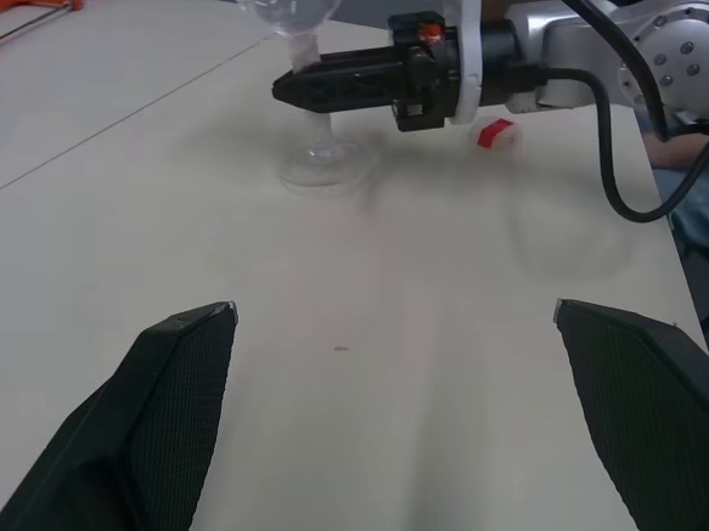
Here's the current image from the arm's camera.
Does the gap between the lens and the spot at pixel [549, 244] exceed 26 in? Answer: No
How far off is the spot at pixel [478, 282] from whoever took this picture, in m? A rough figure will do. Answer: 0.25
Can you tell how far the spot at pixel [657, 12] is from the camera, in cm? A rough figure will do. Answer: 25
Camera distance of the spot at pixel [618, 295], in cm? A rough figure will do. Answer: 25
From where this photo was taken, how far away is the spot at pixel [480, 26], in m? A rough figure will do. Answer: 0.27
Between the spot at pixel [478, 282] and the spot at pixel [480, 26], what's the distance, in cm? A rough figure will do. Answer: 14
